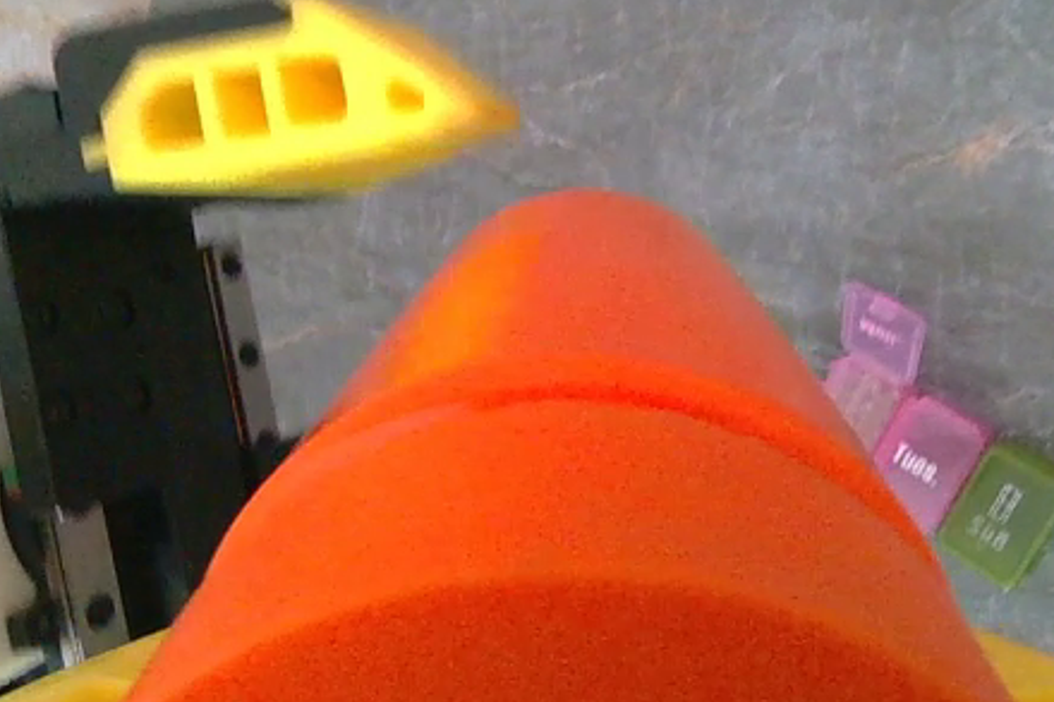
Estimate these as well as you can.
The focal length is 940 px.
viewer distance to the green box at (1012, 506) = 29.2 cm
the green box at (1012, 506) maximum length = 4.1 cm
